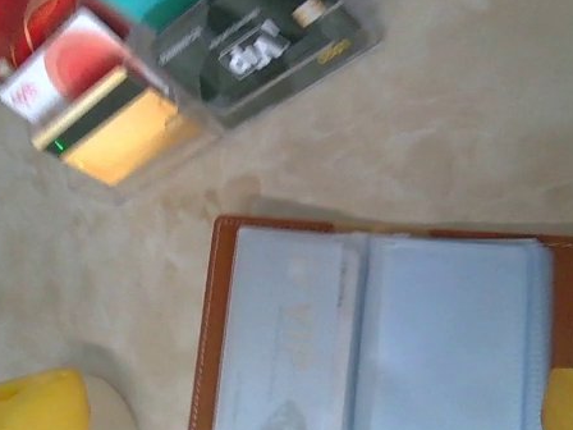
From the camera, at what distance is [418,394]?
17.6 cm

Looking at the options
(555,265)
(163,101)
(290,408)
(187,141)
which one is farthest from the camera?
(187,141)

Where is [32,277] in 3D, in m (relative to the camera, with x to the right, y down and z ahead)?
(-0.186, 0.045, 0.379)

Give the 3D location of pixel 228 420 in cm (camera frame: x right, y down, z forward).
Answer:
(-2.5, 8.8, 21.8)

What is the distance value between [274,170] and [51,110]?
0.135m

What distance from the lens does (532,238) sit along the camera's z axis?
0.539 ft

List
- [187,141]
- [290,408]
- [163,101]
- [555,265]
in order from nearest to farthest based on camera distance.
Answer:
1. [555,265]
2. [290,408]
3. [163,101]
4. [187,141]

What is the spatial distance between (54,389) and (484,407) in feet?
0.435

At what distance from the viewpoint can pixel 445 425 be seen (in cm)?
16.9

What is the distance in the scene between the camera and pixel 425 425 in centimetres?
17.3

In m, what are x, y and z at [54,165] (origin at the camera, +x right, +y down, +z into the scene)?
(-0.172, -0.037, 0.381)

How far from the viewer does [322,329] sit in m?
0.204

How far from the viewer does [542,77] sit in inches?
6.80

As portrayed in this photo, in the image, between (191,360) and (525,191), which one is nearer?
(525,191)

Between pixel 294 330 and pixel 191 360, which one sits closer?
pixel 294 330

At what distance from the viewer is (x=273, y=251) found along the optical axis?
219 millimetres

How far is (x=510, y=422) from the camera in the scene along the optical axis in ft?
0.512

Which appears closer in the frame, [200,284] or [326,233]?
[326,233]

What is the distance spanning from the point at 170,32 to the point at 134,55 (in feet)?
0.096

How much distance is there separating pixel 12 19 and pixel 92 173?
3.66 inches

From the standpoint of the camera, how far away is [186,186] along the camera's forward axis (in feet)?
0.935

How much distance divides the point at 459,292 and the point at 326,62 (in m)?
0.118

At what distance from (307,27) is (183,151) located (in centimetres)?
10.9
